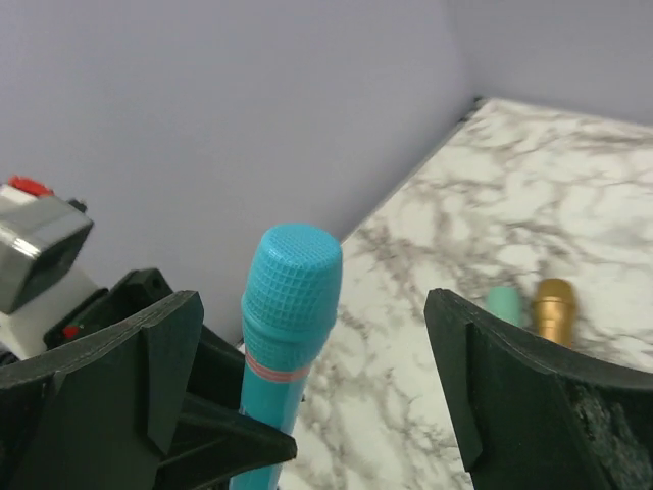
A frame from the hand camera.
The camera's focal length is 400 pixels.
What advance is still needed to bring the fingertips level with the gold microphone in mm? Tell me briefly.
=> About 154 mm, forward only.
Would you say the gold microphone is left or right of the gripper? Tell me briefly.
=> I'd say right.
